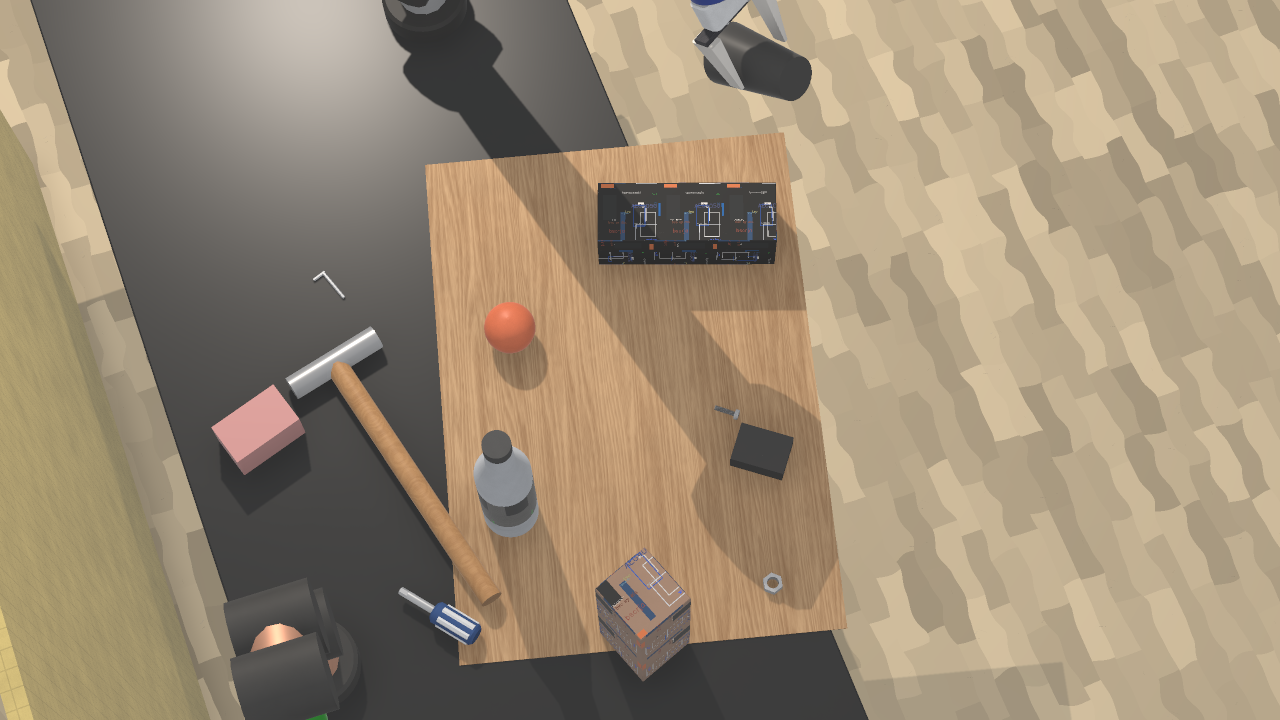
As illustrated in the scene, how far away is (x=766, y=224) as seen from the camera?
8.530ft

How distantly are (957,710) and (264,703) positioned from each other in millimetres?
1377

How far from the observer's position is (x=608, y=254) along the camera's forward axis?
8.635ft

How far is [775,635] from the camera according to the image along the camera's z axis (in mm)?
2512

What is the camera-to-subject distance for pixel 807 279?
11.169 feet

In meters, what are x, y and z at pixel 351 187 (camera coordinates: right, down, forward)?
(-0.330, -0.197, 2.698)

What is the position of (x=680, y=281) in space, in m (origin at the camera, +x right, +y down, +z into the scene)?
(0.045, -0.088, 2.652)

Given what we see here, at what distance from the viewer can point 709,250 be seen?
2620 millimetres

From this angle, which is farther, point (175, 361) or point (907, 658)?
point (907, 658)

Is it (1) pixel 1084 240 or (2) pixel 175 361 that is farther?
(1) pixel 1084 240

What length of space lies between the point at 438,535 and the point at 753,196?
0.509 m

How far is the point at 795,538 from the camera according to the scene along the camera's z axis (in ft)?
8.357

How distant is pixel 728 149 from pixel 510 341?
0.352m

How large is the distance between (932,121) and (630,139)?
447mm

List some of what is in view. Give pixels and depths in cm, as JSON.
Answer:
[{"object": "box", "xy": [686, 223], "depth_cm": 260.2}, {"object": "ball", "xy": [509, 327], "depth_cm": 257.7}]

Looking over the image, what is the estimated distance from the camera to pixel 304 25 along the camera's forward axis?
2.771 meters

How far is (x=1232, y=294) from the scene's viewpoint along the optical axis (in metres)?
3.388

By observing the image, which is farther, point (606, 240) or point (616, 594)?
point (606, 240)
